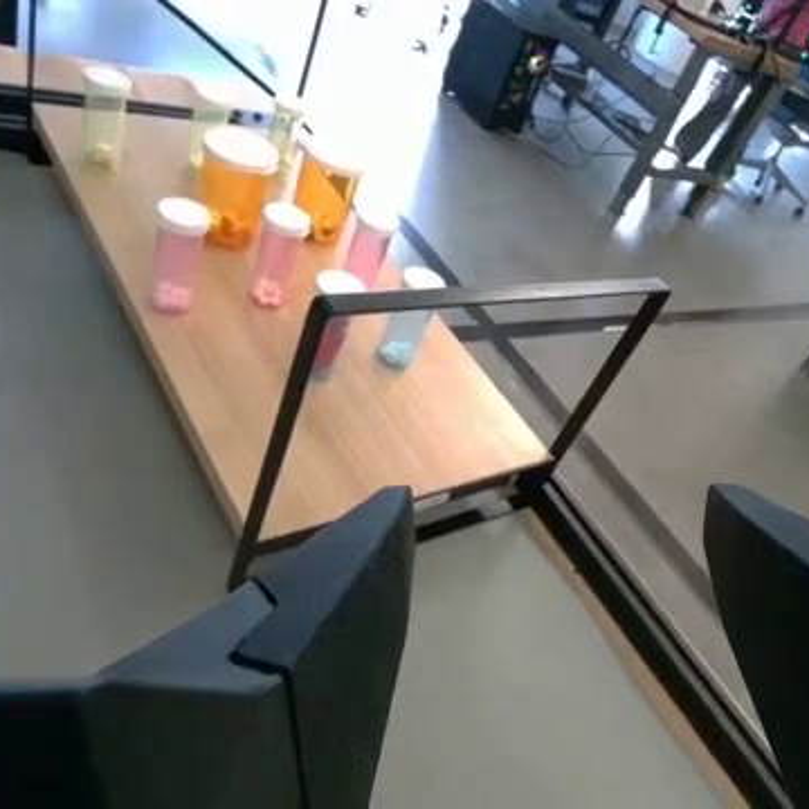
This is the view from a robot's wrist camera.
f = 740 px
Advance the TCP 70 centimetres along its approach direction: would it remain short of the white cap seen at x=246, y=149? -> no
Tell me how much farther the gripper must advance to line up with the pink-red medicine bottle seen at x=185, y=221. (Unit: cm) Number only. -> 29.2
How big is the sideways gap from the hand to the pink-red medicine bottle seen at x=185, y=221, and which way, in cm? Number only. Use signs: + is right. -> -18.0
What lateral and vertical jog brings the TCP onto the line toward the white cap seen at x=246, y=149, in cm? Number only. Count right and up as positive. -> -17.4, 4.2
